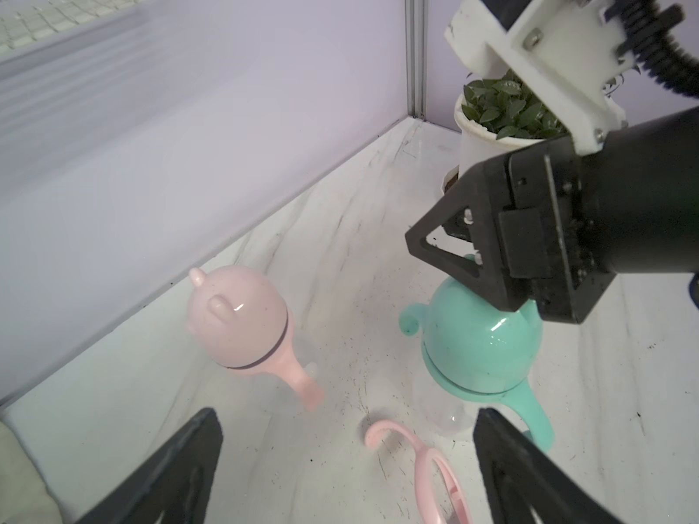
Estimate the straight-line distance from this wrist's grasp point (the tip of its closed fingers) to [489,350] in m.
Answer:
0.104

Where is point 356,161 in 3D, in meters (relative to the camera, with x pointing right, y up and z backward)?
(0.014, 0.189, -0.589)

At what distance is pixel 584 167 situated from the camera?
119mm

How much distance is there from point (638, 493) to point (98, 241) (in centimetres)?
63.6

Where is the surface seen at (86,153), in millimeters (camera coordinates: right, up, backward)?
(-315, 122, -353)

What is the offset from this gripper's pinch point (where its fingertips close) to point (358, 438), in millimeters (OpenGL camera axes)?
(8, -119, -207)

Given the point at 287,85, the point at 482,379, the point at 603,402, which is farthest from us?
the point at 287,85

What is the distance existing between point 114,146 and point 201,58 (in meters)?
0.153

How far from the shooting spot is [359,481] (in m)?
0.281

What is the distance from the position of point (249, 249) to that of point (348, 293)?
0.643ft

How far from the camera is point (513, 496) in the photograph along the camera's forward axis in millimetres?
79

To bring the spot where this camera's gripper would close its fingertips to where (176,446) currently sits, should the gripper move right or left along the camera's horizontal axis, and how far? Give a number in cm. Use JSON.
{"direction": "left", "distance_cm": 4.6}

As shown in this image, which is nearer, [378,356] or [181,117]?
[378,356]

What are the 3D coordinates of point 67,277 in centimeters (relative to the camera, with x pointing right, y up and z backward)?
(-37.9, -1.9, -39.9)

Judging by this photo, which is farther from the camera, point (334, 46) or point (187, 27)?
point (334, 46)

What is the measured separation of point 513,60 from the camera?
0.122 meters

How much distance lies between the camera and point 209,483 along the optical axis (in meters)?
0.089

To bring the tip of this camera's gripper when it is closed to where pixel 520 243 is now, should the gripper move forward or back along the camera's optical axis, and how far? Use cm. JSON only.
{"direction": "forward", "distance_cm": 2.5}

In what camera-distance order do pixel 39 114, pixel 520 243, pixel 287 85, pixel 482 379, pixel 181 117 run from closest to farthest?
pixel 520 243 → pixel 482 379 → pixel 39 114 → pixel 181 117 → pixel 287 85

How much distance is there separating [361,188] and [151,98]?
0.324 m

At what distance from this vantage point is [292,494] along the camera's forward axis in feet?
0.933

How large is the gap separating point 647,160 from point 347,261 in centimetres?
35.8

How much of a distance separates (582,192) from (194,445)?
159 mm

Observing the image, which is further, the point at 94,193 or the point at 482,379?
the point at 94,193

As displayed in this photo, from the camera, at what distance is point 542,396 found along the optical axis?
0.294m

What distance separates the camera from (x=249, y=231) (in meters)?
0.519

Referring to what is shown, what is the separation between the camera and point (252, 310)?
0.677ft
